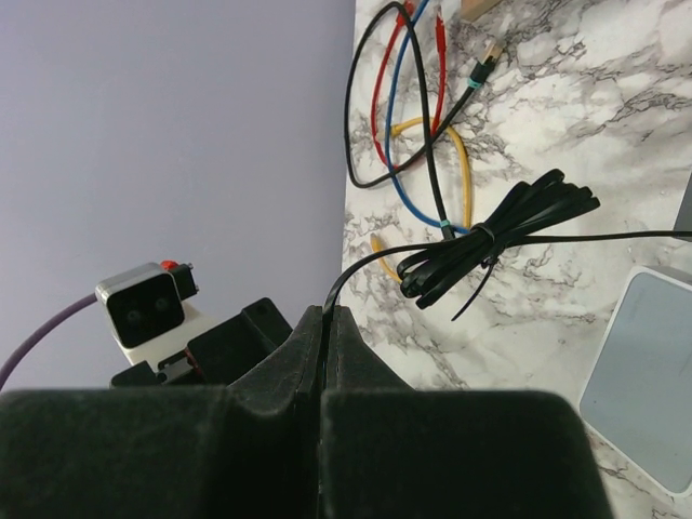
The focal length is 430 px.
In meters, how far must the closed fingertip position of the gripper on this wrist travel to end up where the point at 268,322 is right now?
0.135

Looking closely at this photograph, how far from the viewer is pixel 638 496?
249mm

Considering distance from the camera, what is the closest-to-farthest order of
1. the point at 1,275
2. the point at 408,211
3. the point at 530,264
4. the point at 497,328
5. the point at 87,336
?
1. the point at 530,264
2. the point at 497,328
3. the point at 408,211
4. the point at 1,275
5. the point at 87,336

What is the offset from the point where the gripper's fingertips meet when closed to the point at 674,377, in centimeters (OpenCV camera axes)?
(17.0, 3.9, 6.2)

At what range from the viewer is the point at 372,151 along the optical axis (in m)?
0.595

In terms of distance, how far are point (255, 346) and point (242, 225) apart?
0.441 m

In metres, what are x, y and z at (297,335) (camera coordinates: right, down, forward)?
(-0.014, 0.020, 0.114)

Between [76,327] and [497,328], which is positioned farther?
[76,327]

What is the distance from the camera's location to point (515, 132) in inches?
13.55

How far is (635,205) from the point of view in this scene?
0.253m

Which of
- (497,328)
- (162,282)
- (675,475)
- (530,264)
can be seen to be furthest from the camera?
(497,328)

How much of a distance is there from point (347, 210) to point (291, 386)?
61.0 cm

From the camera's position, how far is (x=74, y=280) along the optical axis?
605 millimetres

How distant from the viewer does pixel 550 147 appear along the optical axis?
0.311 m

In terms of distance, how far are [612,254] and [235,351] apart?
24.5 cm

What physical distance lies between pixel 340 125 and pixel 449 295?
41.3cm

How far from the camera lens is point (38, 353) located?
1.977 ft

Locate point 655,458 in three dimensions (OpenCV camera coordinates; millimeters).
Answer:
(160, 103, 219)

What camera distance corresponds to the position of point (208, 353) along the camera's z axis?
262 mm

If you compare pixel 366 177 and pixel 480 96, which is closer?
pixel 480 96

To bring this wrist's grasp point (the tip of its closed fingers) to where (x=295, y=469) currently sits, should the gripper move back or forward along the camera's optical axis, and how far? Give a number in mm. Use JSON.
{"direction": "back", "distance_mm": 91}

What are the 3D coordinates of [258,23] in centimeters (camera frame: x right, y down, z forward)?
(-14.1, -37.3, 65.9)

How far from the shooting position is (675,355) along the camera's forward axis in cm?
21.1

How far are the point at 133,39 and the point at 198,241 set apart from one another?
0.992 feet

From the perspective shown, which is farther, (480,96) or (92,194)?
(92,194)

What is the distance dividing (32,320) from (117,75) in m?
0.367

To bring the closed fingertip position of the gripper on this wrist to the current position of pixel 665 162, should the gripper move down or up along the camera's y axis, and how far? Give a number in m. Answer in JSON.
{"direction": "up", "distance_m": 0.075}
